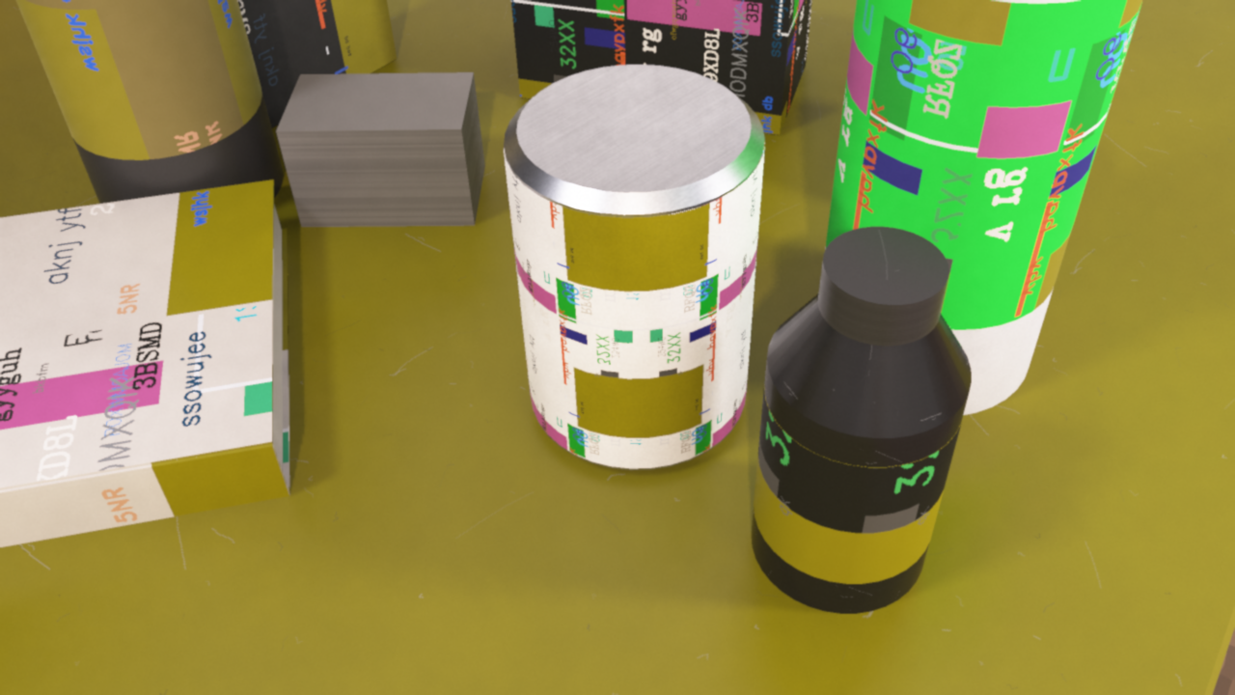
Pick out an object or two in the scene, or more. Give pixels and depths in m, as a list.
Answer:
- block [384, 150]: 0.448 m
- can [636, 260]: 0.310 m

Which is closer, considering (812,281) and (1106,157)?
(812,281)

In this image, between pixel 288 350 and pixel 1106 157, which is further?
pixel 1106 157

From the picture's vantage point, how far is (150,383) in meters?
0.373

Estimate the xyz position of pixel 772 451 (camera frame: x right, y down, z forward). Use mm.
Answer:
(42, 28, 309)

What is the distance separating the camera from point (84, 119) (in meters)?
0.434

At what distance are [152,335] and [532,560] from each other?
0.507 ft

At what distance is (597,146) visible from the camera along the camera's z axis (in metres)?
0.316

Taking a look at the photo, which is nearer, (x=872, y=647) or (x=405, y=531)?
(x=872, y=647)

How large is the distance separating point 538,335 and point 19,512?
0.167 meters

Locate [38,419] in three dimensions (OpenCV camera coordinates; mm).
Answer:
(-183, 23, 363)

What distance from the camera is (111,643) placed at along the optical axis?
332 millimetres

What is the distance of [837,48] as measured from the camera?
571 mm

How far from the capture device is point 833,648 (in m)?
0.325

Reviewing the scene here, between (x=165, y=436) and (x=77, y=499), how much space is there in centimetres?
3.2

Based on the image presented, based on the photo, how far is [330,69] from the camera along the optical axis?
1.776 ft

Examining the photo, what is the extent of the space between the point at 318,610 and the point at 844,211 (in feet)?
0.661

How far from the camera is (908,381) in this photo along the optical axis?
279mm
